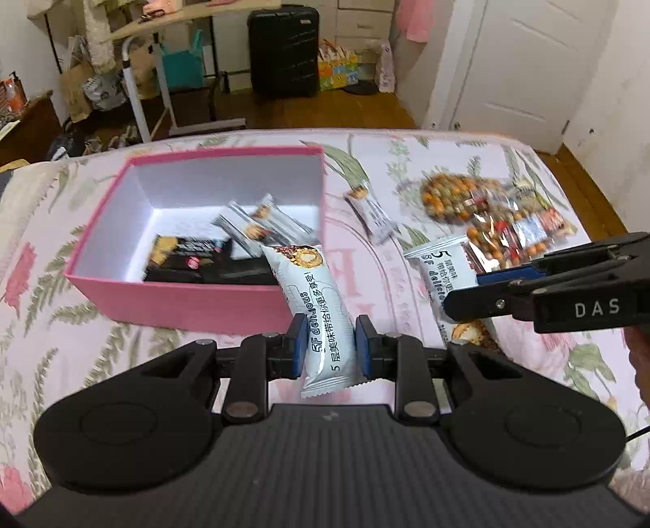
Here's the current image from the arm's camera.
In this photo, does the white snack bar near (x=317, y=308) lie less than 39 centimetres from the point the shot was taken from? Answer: yep
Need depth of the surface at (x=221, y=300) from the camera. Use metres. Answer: The camera is 0.258 metres from the surface at (x=221, y=300).
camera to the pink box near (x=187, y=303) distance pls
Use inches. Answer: Close to 10.4 inches.
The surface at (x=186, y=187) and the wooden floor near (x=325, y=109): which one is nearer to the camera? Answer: It looks like the surface at (x=186, y=187) is nearer.
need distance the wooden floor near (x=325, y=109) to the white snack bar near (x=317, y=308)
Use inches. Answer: ~61.4 inches
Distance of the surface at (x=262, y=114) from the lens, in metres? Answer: Around 1.428 metres.
